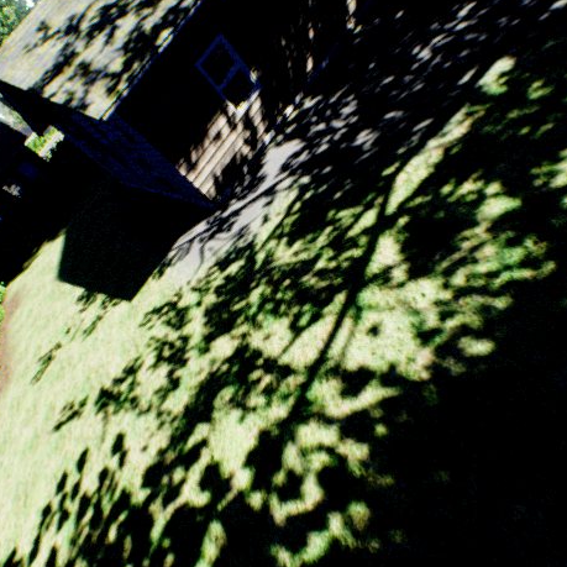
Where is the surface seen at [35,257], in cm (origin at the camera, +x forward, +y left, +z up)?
(2172, 1395, 146)

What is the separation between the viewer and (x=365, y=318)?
5.64 metres

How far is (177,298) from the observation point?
9.26 metres

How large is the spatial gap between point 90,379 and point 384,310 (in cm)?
779

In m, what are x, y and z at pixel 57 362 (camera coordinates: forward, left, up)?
(11.65, 6.79, -2.38)

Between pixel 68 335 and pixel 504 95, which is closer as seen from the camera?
pixel 504 95

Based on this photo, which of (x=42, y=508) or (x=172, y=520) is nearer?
(x=172, y=520)

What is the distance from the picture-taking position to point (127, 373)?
8795 mm

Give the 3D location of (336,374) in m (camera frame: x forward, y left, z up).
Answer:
(5.42, -0.72, -1.24)

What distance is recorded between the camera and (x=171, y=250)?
10951 mm

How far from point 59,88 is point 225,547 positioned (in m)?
9.12

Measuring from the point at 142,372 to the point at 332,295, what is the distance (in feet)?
15.5

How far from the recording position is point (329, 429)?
5.05 meters

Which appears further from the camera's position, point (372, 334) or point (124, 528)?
point (124, 528)

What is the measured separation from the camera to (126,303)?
428 inches

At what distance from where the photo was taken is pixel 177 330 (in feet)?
27.9

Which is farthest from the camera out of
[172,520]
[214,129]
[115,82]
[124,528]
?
[214,129]

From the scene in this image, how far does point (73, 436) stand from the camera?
877cm

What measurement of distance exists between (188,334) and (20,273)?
18.9 m

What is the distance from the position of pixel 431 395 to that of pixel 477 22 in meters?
7.47

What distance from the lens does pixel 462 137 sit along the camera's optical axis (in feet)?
21.0

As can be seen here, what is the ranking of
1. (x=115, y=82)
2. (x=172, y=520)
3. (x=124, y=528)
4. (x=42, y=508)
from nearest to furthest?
(x=172, y=520)
(x=124, y=528)
(x=115, y=82)
(x=42, y=508)

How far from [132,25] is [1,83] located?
627 centimetres
